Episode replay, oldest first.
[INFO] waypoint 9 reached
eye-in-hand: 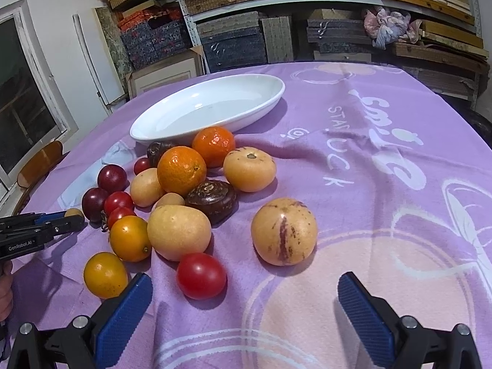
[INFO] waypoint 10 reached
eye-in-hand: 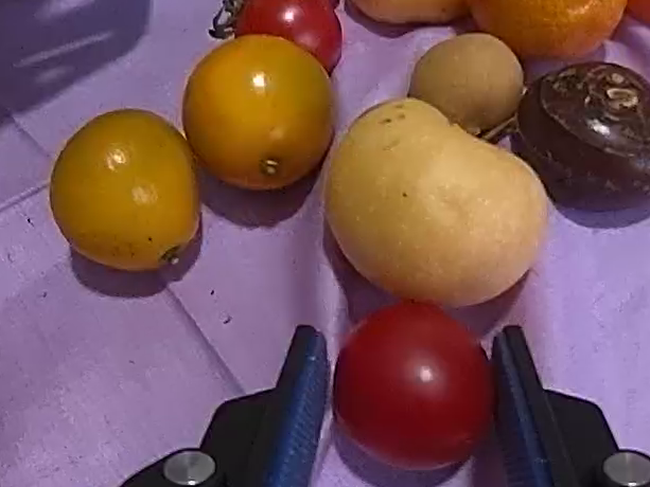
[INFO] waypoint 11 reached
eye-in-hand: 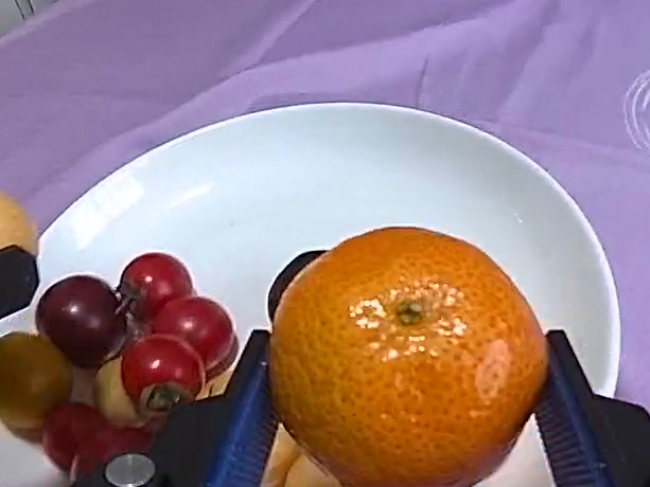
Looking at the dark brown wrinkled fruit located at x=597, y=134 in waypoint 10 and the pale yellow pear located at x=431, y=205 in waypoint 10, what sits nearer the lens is the pale yellow pear.
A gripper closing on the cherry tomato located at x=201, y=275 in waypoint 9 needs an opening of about 3.3cm.
